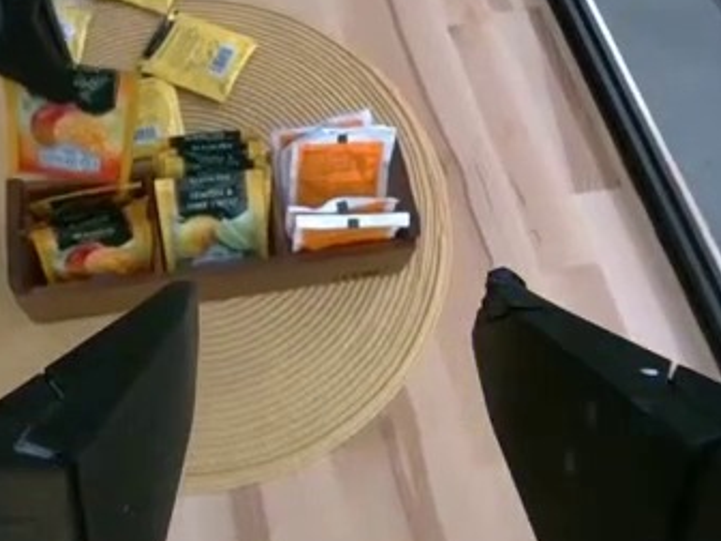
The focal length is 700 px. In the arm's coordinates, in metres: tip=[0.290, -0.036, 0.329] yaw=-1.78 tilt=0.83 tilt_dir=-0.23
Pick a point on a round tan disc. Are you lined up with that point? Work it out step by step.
Round tan disc: pixel (310, 351)
Where the gripper would land if lowered straight down: (283, 493)
Error right in the picture ≈ 0.016 m
Error up in the picture ≈ 0.085 m
Picture right, in the arm's axes = (cos(yaw), sin(yaw)) = (cos(-1.78), sin(-1.78)) = (-0.208, -0.978)
Picture up, in the arm's axes = (-sin(yaw), cos(yaw)) = (0.978, -0.208)
Move = error right * picture right + error up * picture up = 0.016 * (-0.208, -0.978) + 0.085 * (0.978, -0.208) = (0.080, -0.033) m
Target = tip + move = (0.290, -0.036) + (0.080, -0.033) = (0.370, -0.069) m
Distance to move = sqrt(0.080^2 + (-0.033)^2) = 0.087 m
Lined up (within 0.02 m)? 0.087 >= 0.02, so no
